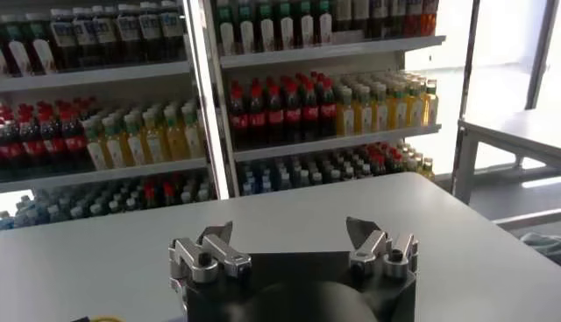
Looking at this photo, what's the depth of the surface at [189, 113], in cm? 109.5
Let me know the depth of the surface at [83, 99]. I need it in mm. 1300
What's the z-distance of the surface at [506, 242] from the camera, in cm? 42.8
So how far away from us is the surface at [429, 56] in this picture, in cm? 127.3
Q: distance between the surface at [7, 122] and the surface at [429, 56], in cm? 171.9
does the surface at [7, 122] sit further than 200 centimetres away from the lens No
